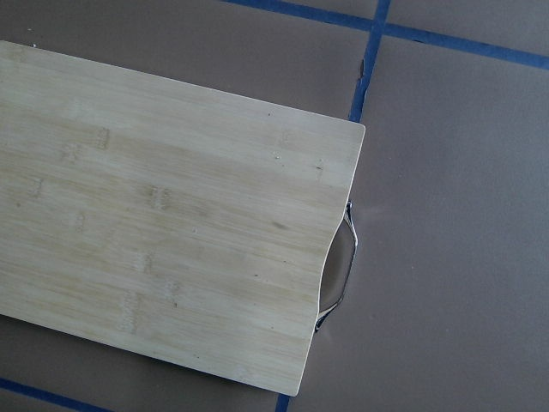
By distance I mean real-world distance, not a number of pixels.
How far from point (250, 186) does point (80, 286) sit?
0.179 metres

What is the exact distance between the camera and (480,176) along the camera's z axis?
0.341 metres

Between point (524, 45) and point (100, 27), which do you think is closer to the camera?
point (524, 45)

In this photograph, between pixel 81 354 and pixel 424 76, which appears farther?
pixel 81 354

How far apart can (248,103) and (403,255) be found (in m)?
0.190

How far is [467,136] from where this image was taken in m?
0.340

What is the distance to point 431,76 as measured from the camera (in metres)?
0.341

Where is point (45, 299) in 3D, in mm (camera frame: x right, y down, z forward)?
(-210, 87, 362)

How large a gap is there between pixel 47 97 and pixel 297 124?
22.6cm

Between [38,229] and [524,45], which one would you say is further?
[38,229]

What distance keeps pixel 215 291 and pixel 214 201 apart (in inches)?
3.12

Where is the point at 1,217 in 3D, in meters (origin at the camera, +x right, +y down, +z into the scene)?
(-0.251, 0.012, 0.362)

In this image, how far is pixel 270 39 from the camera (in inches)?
13.74

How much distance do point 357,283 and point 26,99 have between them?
13.39 inches

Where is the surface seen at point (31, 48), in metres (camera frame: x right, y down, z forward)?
(-0.221, -0.141, 0.357)

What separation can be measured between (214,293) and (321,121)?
17.7 cm

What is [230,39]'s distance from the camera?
35.1 cm

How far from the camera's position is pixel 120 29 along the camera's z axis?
1.173 feet

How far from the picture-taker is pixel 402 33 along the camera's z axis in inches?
13.43

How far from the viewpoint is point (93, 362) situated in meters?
0.368

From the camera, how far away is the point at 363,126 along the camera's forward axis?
33.9cm
